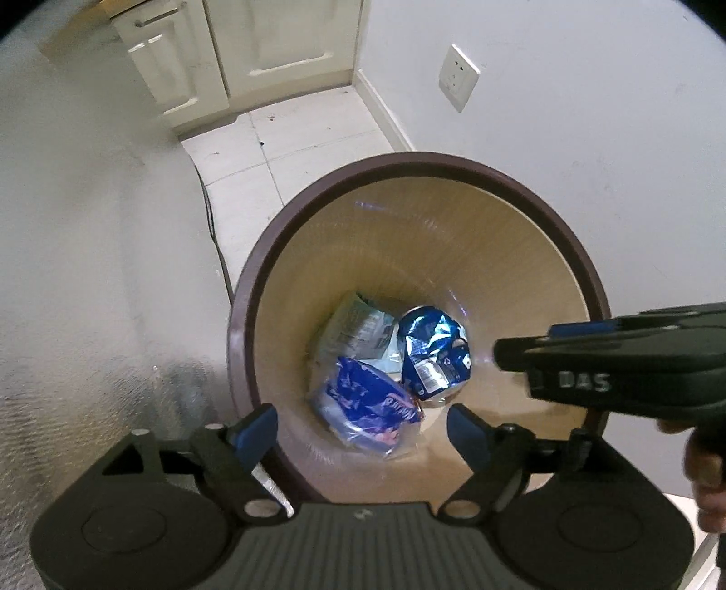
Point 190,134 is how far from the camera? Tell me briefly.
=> It's roughly 71.5 cm from the lens.
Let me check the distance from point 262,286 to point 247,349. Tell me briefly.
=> Roughly 3.7 cm.
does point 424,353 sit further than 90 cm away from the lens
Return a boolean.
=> False
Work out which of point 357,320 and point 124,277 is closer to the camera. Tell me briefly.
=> Going with point 124,277.
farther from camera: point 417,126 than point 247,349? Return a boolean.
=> True
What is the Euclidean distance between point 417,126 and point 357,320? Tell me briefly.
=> 53.3 cm or so.
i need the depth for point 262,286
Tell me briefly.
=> About 18.2 cm.
